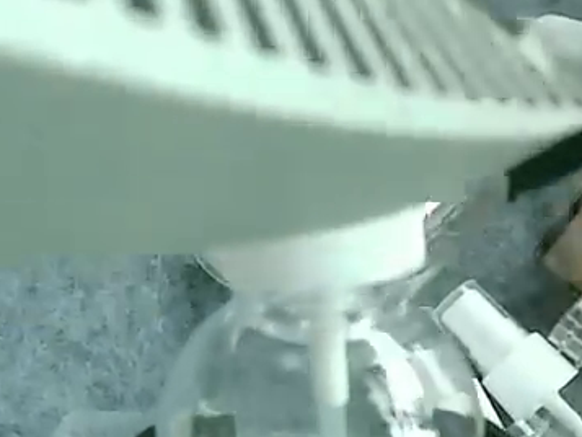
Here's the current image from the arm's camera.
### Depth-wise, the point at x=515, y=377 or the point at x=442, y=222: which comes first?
The point at x=515, y=377 sits closer.

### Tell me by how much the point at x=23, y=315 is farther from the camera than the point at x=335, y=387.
About 116mm further away.

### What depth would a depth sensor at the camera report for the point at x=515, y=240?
It's about 235mm away.

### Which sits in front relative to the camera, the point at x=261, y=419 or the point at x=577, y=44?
The point at x=261, y=419 is the nearer one.

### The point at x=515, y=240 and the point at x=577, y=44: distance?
It's about 67mm.

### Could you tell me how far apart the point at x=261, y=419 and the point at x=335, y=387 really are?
That's roughly 12mm.

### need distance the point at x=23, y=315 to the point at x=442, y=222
It comes to 129mm.

